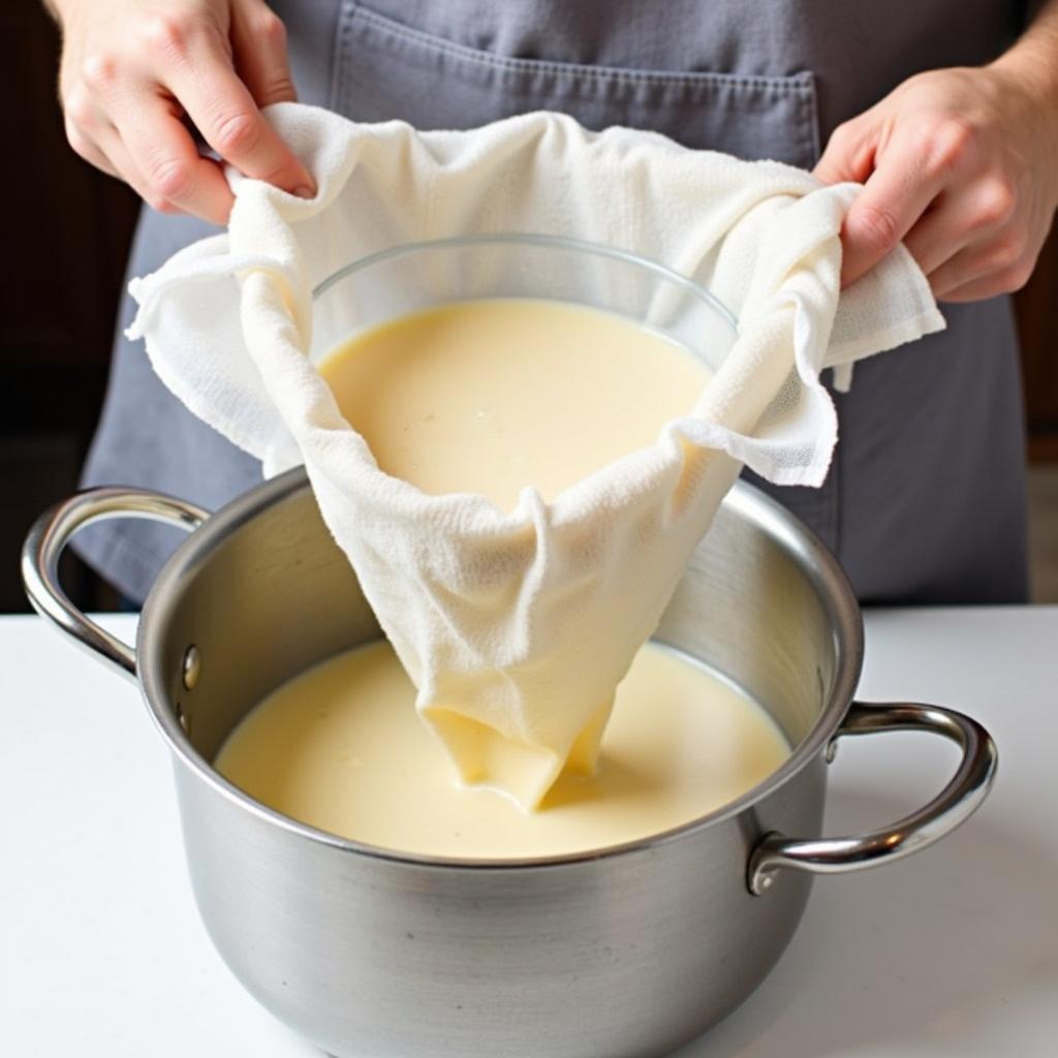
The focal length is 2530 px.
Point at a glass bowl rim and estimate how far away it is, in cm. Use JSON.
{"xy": [531, 241], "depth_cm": 92.5}
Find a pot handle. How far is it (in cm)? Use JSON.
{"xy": [908, 827], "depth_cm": 81.4}
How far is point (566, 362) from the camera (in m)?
0.904
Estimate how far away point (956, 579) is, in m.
1.239
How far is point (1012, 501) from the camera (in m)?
1.261
